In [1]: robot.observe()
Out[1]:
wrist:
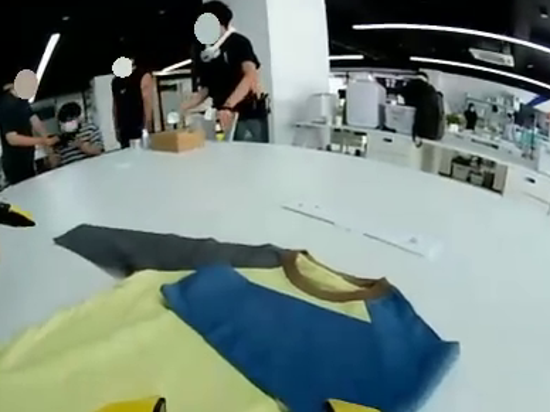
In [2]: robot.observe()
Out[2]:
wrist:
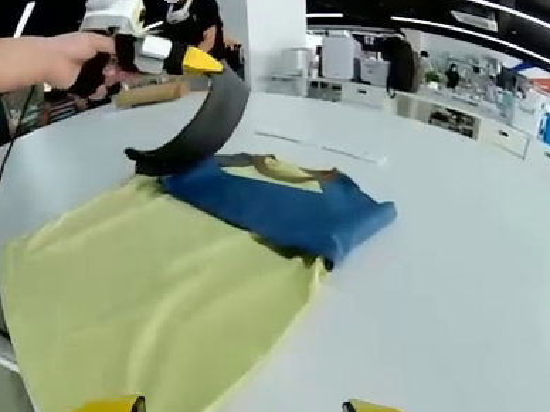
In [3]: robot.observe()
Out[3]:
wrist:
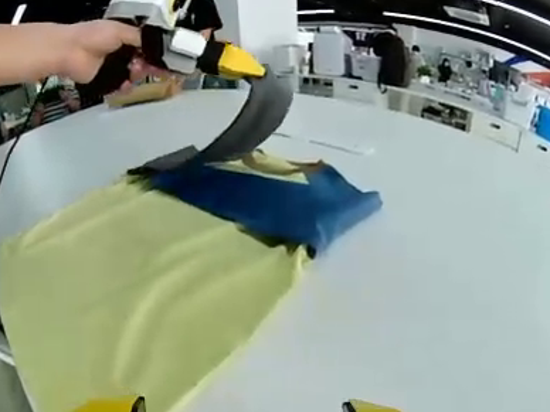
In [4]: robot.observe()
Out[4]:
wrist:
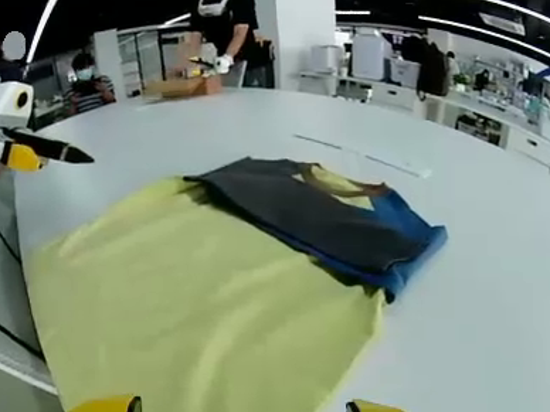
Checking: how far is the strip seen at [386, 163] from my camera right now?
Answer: 0.532 m
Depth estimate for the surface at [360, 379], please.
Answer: 0.172 m
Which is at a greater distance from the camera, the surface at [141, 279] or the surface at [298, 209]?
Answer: the surface at [298, 209]
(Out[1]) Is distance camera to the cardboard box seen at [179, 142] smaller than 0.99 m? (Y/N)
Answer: N
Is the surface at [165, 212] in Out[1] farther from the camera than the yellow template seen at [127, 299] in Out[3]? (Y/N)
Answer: Y
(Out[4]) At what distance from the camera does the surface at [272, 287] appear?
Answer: 0.249 m
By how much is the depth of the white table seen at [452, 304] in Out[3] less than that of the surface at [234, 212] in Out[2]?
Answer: 0.127 m
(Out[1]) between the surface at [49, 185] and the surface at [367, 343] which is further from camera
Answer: the surface at [49, 185]
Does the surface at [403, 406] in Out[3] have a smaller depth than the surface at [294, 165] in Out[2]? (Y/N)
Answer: Y
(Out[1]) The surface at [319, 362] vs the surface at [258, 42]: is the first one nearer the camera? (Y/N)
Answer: Y
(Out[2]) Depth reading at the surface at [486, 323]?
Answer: 0.193 m
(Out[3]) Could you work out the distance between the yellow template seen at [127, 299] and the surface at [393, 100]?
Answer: 2.740 m
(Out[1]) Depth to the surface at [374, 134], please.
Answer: 2.372 m
